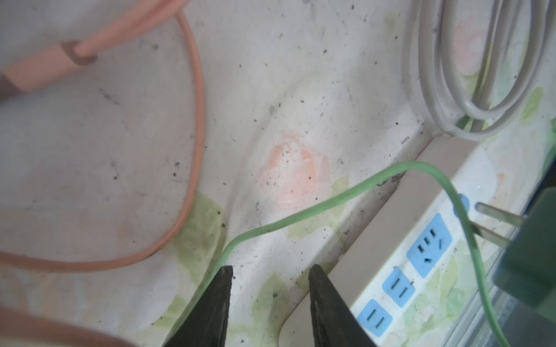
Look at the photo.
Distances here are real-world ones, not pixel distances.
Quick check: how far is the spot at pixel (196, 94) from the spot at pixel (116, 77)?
approx 1.2 inches
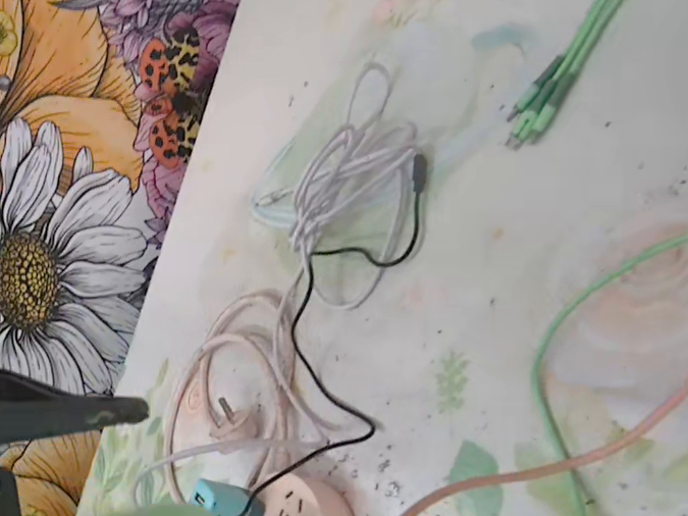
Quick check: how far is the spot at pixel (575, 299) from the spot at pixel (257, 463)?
approx 9.5 inches
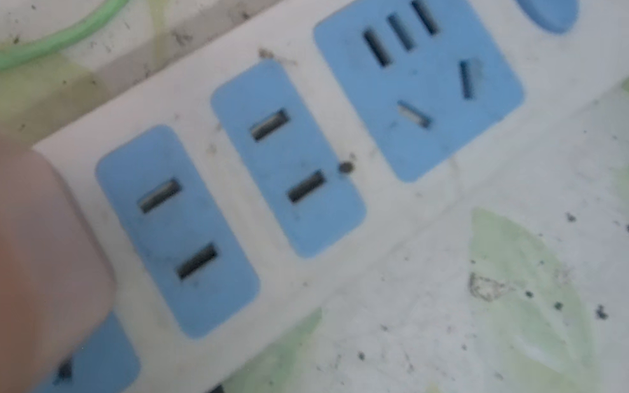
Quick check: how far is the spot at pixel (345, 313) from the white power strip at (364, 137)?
approx 1.7 inches
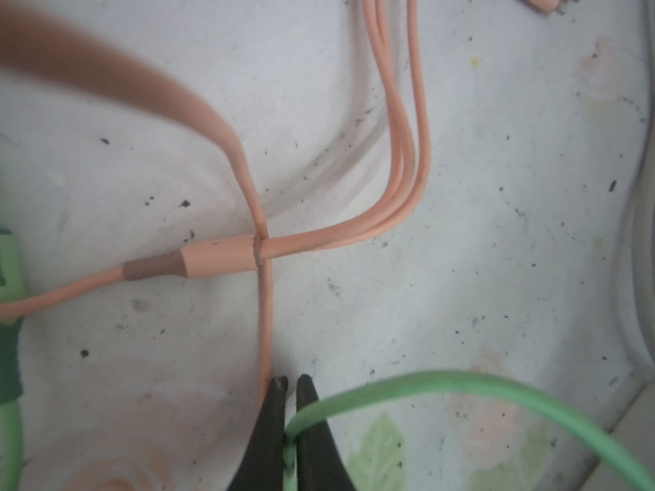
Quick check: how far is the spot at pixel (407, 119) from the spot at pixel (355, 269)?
approx 2.3 inches
